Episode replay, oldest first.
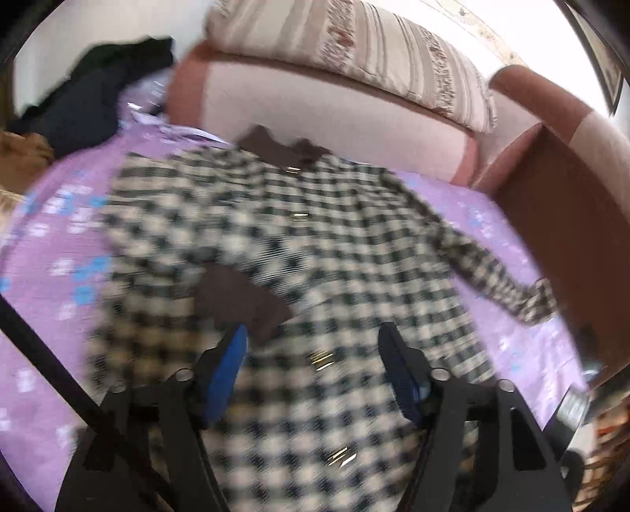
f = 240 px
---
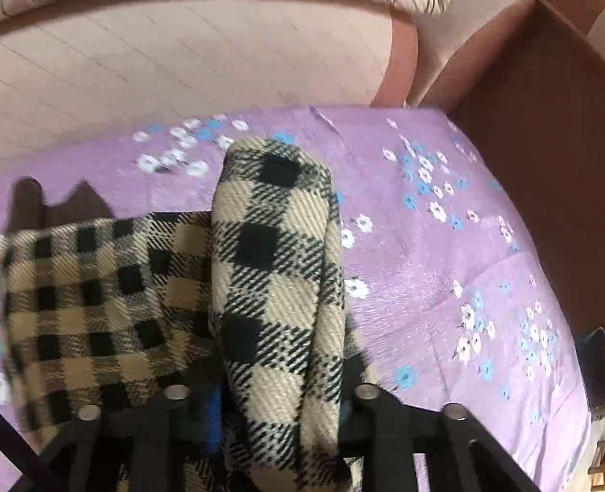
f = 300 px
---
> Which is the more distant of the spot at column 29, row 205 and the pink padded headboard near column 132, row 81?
the pink padded headboard near column 132, row 81
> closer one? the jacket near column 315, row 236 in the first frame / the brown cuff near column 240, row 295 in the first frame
the brown cuff
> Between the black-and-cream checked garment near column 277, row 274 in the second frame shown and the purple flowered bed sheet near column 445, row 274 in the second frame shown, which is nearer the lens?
the black-and-cream checked garment
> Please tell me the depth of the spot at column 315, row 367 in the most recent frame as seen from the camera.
8.3 cm
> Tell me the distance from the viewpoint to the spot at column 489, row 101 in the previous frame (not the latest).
43.6 cm
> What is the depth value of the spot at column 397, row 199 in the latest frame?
33.4 cm
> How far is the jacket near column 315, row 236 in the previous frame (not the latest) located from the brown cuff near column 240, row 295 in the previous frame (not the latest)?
12.1 cm
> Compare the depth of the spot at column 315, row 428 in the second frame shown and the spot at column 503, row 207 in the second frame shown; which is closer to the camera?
the spot at column 315, row 428 in the second frame shown
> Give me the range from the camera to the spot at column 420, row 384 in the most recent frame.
24.0 cm
